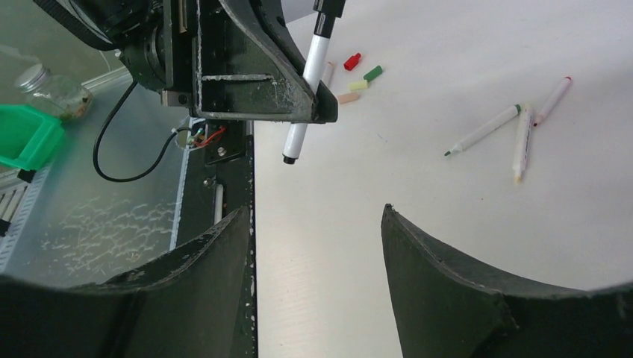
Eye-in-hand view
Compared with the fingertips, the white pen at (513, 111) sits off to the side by 24 cm right.
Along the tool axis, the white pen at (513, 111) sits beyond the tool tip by 23 cm.
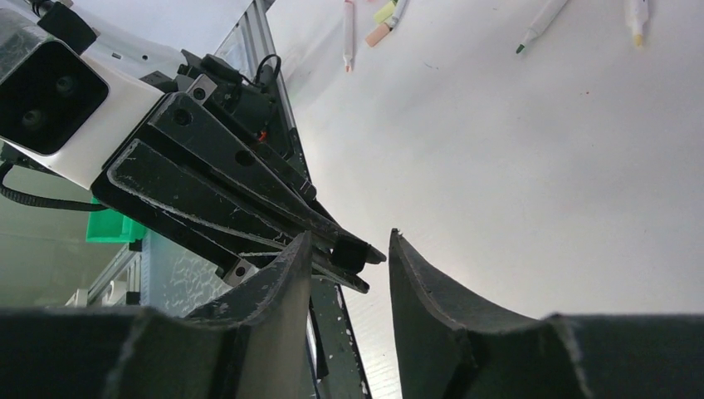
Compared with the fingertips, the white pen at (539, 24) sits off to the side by 16 cm right.
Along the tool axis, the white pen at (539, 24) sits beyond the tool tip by 22 cm.
